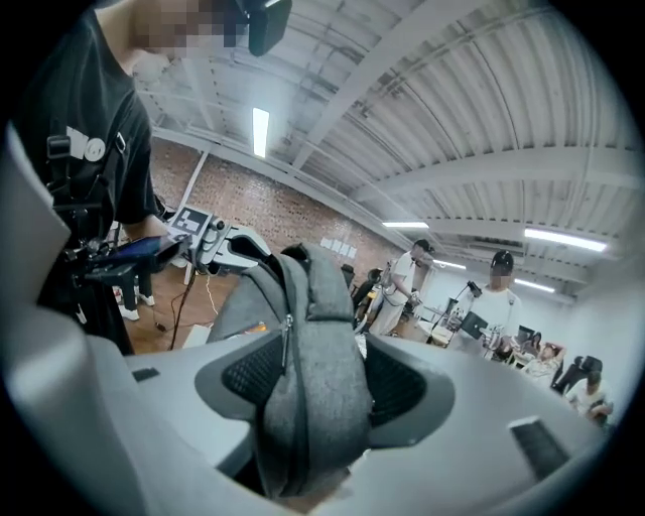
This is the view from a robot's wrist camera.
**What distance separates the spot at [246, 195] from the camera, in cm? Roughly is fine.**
305 cm.

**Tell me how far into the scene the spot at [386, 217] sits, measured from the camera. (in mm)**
4002 mm.

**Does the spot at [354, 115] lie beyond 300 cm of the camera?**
No.

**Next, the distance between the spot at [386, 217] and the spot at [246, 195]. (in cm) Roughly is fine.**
361 cm.

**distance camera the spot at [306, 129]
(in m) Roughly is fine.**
2.02 m.

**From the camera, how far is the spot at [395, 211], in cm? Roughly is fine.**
354 cm.

